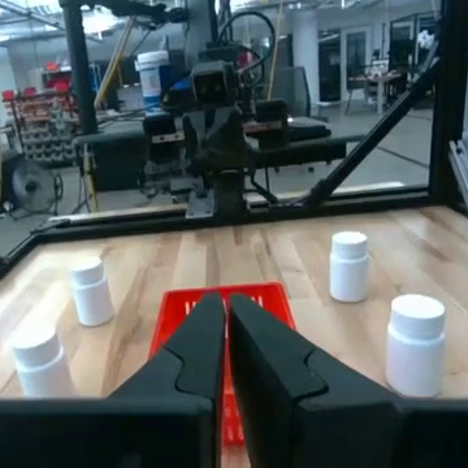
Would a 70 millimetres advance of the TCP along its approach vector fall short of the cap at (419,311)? Yes
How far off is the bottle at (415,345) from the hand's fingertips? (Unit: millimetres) 209
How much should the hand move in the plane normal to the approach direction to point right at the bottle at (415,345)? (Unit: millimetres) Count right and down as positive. 133, 98
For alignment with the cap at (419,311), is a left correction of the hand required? No
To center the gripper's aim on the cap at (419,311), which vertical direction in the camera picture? down
